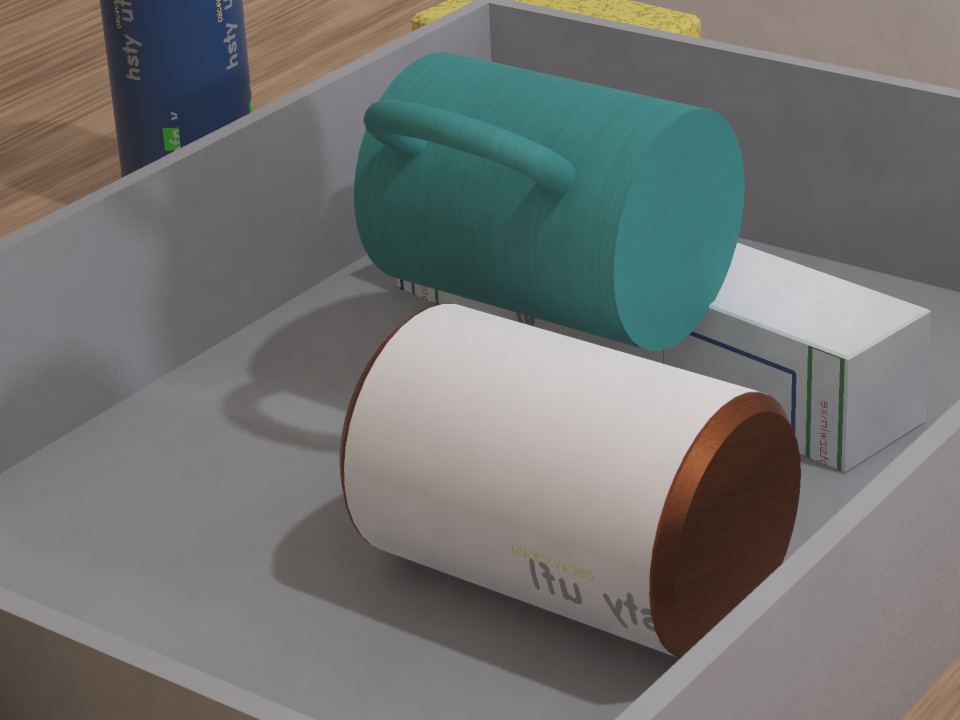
Which is closer: the can seen at <569, 474>, the surface at <127, 480>?
Answer: The can seen at <569, 474>
What's the distance between the can seen at <569, 474> and the mug seen at <551, 197>? Roughly is fine.
Answer: Around 4 inches
How far into the scene is the surface at <750, 366>, counting from the camera? Roughly is fine.
Answer: Around 29 inches
Next, the distance between the surface at <200, 2> and the surface at <127, 480>. Roughly is fine.
Answer: Around 8 inches
